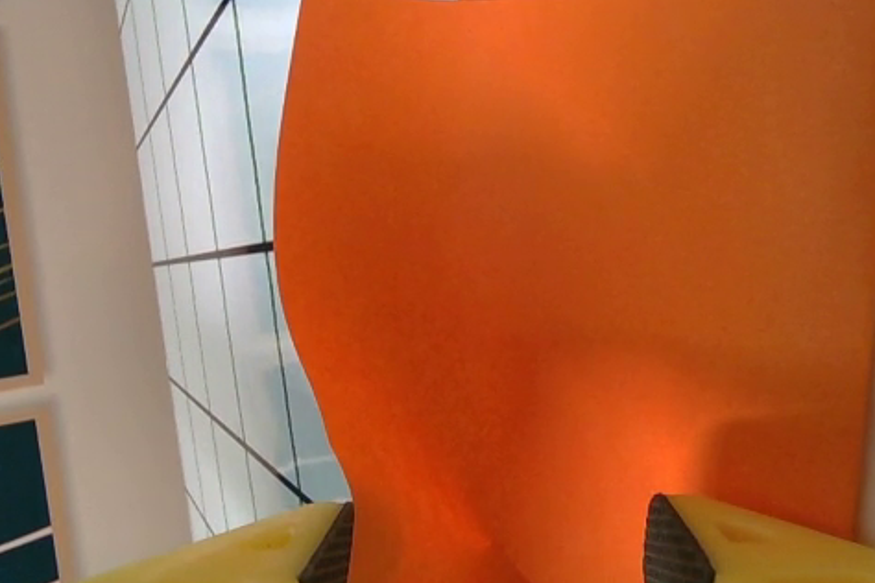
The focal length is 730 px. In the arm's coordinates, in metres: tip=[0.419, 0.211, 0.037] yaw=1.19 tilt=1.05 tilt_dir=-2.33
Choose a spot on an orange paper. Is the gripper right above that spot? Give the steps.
Orange paper: pixel (584, 213)
Spot straight below the gripper: (645, 491)
Offset right in the picture ~ -0.010 m
Offset up in the picture ~ 0.040 m
Picture right, in the arm's axes = (cos(yaw), sin(yaw)) = (cos(1.19), sin(1.19)) = (0.372, 0.928)
Picture up, in the arm's axes = (-sin(yaw), cos(yaw)) = (-0.928, 0.372)
Move = offset right * picture right + offset up * picture up = -0.010 * (0.372, 0.928) + 0.040 * (-0.928, 0.372) = (-0.041, 0.006) m
Goal = tip + move = (0.419, 0.211) + (-0.041, 0.006) = (0.378, 0.217) m
Length of the move = sqrt((-0.041)**2 + 0.006**2) = 0.041 m
Lined up (within 0.02 m)? 0.041 >= 0.02, so no
